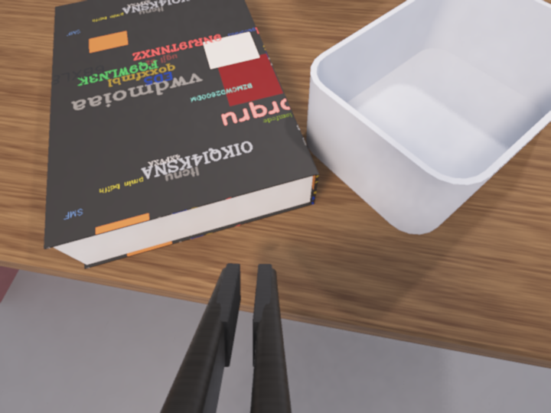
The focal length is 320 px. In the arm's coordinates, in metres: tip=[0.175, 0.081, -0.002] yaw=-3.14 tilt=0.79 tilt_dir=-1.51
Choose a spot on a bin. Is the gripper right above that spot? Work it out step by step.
Bin: at (431, 102)
Going straight down, the gripper lands at: (255, 294)
Gap right in the picture ≈ 0.117 m
Gap up in the picture ≈ 0.132 m
Picture right, in the arm's axes = (cos(yaw), sin(yaw)) = (cos(-3.14), sin(-3.14)) = (-1.000, -0.002)
Picture up, in the arm's axes = (-sin(yaw), cos(yaw)) = (0.002, -1.000)
Move = gap right × picture right + gap up × picture up = 0.117 × (-1.000, -0.002) + 0.132 × (0.002, -1.000) = (-0.117, -0.132) m
Target = tip + move = (0.175, 0.081) + (-0.117, -0.132) = (0.058, -0.051) m
Distance to move = √((-0.117)² + (-0.132)²) = 0.176 m
Lined up (within 0.02 m)? 0.176 ≥ 0.02, so no
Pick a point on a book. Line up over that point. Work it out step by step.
Book: at (165, 128)
Going straight down, the gripper lands at: (255, 294)
Gap right in the picture ≈ -0.052 m
Gap up in the picture ≈ 0.085 m
Picture right, in the arm's axes = (cos(yaw), sin(yaw)) = (cos(-3.14), sin(-3.14)) = (-1.000, -0.002)
Picture up, in the arm's axes = (-sin(yaw), cos(yaw)) = (0.002, -1.000)
Move = gap right × picture right + gap up × picture up = -0.052 × (-1.000, -0.002) + 0.085 × (0.002, -1.000) = (0.052, -0.085) m
Target = tip + move = (0.175, 0.081) + (0.052, -0.085) = (0.227, -0.004) m
Distance to move = √(0.052² + (-0.085)²) = 0.100 m
Lined up to begin with (within 0.02 m)? 0.100 ≥ 0.02, so no
